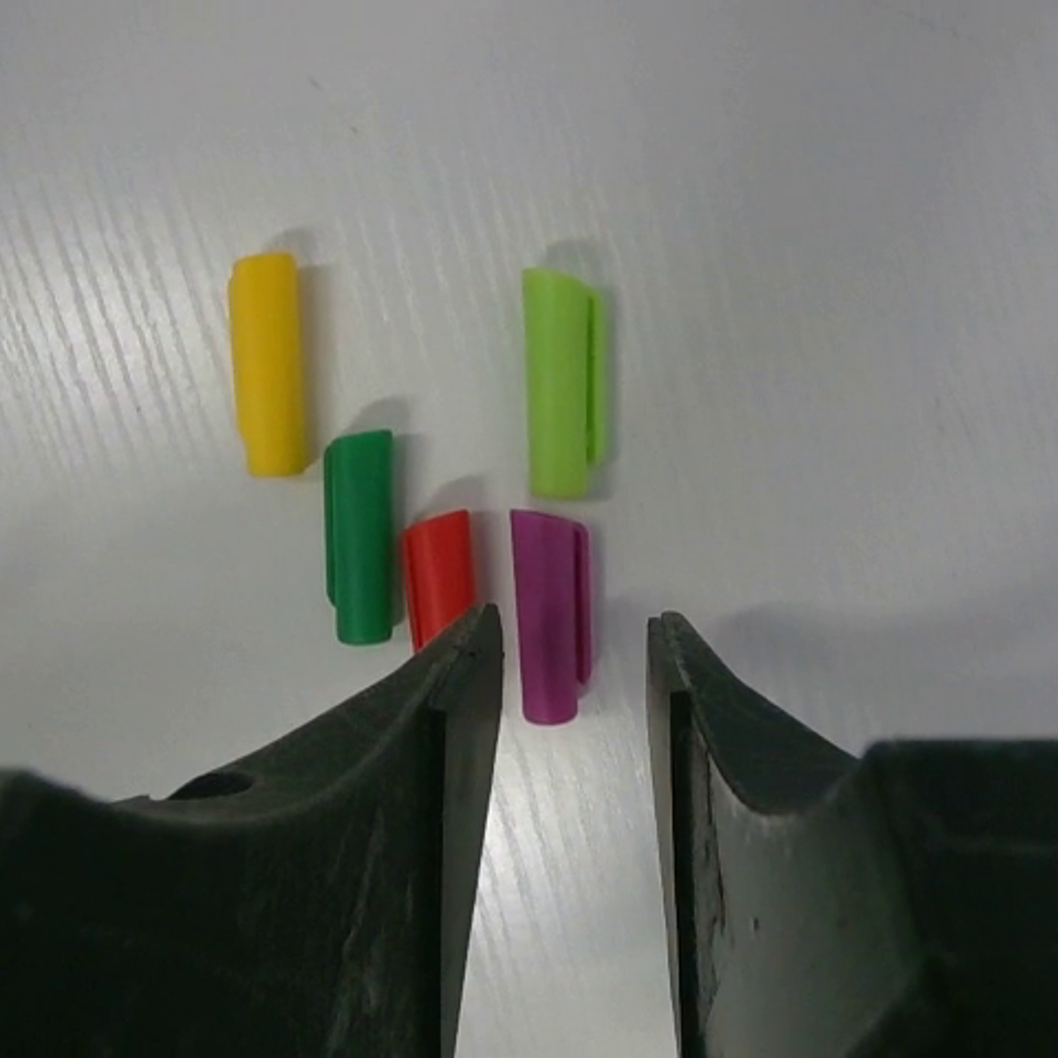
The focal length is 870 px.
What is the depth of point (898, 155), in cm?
15.7
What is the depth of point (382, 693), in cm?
10.3
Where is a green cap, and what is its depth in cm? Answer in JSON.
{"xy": [563, 309], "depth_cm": 15.7}
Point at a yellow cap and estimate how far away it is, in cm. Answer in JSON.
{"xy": [270, 397], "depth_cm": 16.3}
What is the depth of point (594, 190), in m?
0.16
